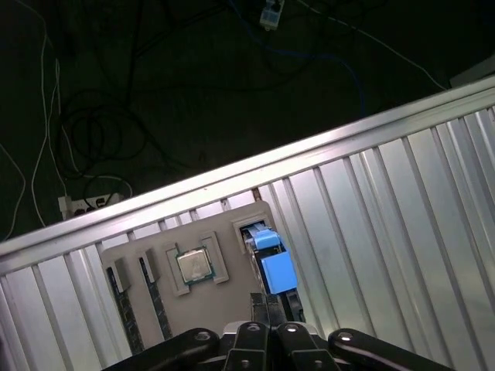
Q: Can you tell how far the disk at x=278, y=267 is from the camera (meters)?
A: Depth: 0.213 meters.
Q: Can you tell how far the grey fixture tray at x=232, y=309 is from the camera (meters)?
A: Depth: 0.360 meters.
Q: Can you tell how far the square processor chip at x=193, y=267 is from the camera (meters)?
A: Depth: 0.348 meters.
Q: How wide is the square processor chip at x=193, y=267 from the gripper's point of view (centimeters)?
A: Best guess: 3.3 centimeters.
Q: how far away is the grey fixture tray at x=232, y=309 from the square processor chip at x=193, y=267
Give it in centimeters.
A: approx 6.9 centimeters
